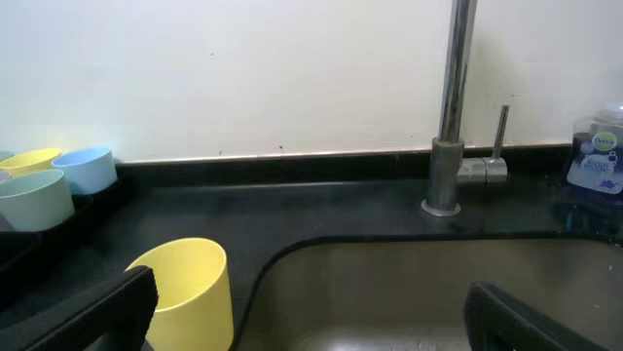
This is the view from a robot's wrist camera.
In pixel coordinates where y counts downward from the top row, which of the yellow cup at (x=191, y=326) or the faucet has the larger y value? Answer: The yellow cup.
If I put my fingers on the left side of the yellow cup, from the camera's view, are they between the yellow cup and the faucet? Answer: No.
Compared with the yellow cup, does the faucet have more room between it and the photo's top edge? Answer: No.
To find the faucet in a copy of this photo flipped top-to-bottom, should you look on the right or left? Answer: Right.
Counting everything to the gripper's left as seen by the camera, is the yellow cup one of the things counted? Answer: Yes.
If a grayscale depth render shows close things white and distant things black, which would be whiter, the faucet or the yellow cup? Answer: The yellow cup.
